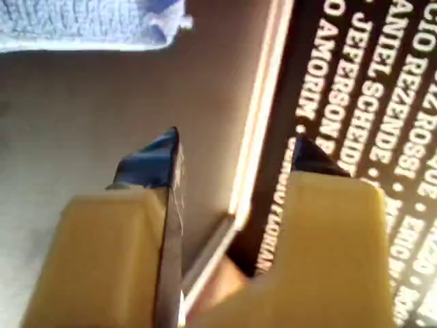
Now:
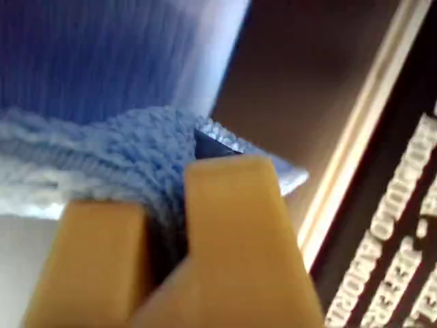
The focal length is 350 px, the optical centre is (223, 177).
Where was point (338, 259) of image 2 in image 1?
[303, 50]
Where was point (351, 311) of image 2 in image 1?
[321, 94]
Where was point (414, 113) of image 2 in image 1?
out of view
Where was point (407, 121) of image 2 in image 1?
out of view
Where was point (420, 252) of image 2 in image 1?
[373, 20]
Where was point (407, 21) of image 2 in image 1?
out of view
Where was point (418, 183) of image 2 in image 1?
out of view
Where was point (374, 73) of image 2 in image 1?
out of view
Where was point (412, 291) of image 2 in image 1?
[369, 58]
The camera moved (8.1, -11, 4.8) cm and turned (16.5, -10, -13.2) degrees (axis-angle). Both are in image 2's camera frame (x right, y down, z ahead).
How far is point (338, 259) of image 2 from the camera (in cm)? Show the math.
Same point in image 1: (303, 50)
Lens distortion: small
Corrected for the turn = (303, 50) rotated by (-16.5, 10, 13.2) degrees = (380, 179)
Shift in y = 179 - 259 = -80 px
Pixels from centre = 179 - 177 = 2 px
Depth = (focal length * move down - pixels from centre * move ahead) / shift = (350 * (-11) - 2 * 4.8) / (-80) = (-3850 - 9.6) / (-80) = -3859.6 / (-80) = 48.2 cm
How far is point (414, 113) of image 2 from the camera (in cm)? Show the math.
Same point in image 1: out of view, so can't triangulate
Depth by eye ≈ 42.2 cm
